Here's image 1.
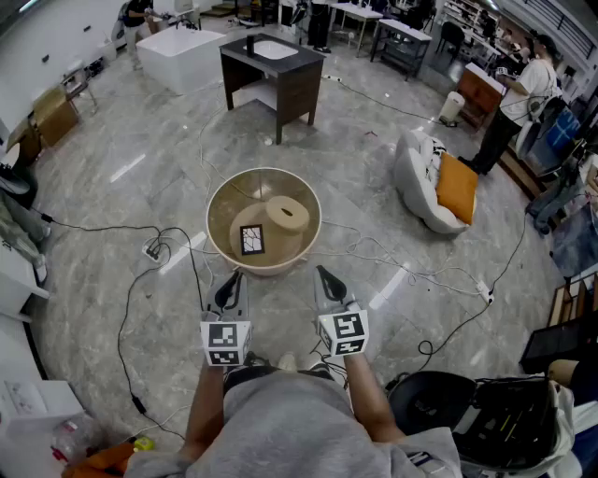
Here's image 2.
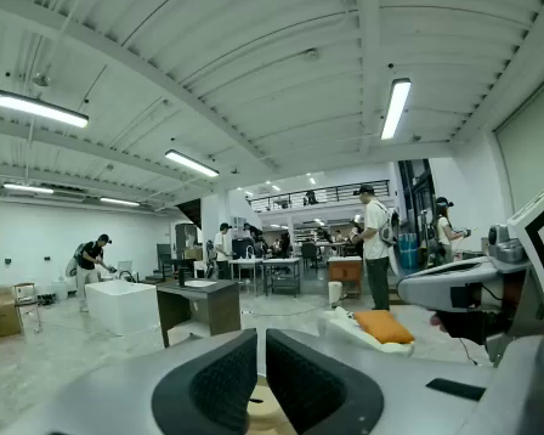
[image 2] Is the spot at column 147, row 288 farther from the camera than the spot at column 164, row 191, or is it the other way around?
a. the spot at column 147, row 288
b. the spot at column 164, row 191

b

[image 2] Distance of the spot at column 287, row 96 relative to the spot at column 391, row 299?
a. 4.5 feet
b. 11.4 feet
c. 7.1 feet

b

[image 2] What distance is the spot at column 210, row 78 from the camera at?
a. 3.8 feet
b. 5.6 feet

b

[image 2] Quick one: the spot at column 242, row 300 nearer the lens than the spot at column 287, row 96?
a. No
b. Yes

a

